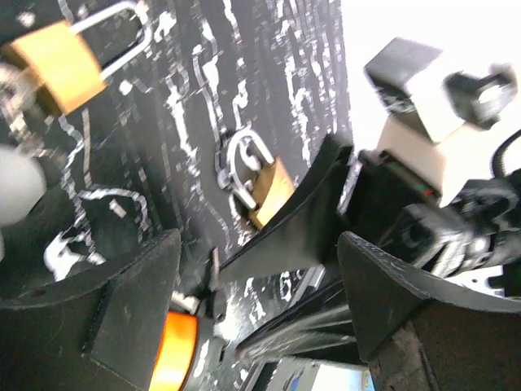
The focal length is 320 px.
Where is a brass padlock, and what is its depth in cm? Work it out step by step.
Pixel: (59, 59)
Endpoints: (69, 22), (102, 89)
Span in the image = √((102 − 69)² + (89 − 22)²) = 75 px
Actual span ≈ 3.2 cm
Distance = focal length × actual span / span in the image = 320 × 3.2 / 75 = 13.7 cm
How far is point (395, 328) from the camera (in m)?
0.09
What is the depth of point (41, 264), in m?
0.13
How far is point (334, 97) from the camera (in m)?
0.51
